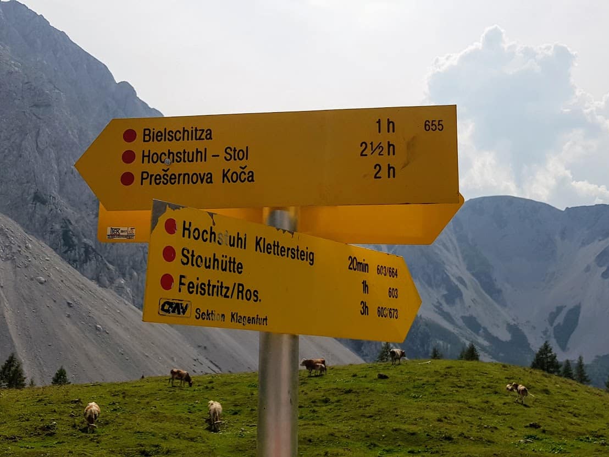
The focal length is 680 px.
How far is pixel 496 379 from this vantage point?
158 ft

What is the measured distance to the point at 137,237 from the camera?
5.81 meters

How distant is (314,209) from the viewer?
5.60 m

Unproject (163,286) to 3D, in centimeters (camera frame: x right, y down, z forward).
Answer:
(-88, 36, 426)

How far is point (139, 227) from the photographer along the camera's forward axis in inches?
230

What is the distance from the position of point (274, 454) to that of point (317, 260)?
4.80ft

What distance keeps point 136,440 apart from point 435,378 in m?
22.6

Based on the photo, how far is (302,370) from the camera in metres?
58.2

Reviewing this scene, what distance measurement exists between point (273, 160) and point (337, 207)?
2.39 ft

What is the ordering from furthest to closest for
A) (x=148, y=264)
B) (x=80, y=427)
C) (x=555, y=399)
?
(x=555, y=399) > (x=80, y=427) > (x=148, y=264)

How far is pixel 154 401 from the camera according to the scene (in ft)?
139

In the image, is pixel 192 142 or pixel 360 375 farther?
pixel 360 375

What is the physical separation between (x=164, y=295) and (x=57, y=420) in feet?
117

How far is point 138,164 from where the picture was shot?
559 centimetres

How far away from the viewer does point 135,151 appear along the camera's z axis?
560 centimetres

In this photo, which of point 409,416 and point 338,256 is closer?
point 338,256

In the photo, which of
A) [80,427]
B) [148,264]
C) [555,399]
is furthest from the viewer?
[555,399]

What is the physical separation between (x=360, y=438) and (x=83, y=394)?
781 inches

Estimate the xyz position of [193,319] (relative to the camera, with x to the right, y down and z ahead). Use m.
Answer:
(-0.71, 0.58, 4.37)

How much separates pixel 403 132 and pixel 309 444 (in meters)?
29.3

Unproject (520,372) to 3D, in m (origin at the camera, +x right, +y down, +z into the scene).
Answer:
(16.53, 11.00, 51.35)

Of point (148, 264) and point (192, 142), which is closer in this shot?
point (148, 264)

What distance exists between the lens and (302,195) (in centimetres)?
522
